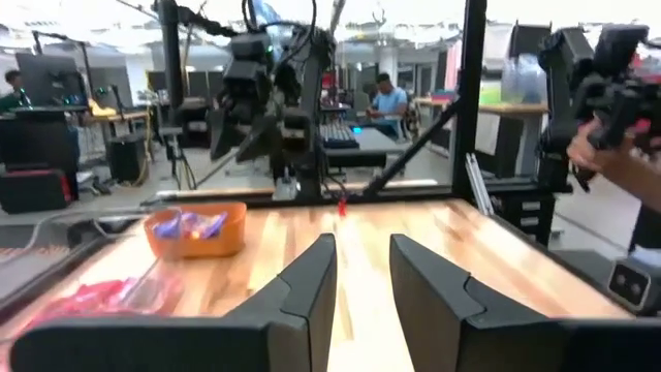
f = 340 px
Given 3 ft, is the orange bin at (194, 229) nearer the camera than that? yes
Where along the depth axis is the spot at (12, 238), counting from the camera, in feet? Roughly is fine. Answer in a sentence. It's about 9 ft away.
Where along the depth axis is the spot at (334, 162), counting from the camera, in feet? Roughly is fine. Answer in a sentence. The camera is 4 ft from the spot at (334, 162).
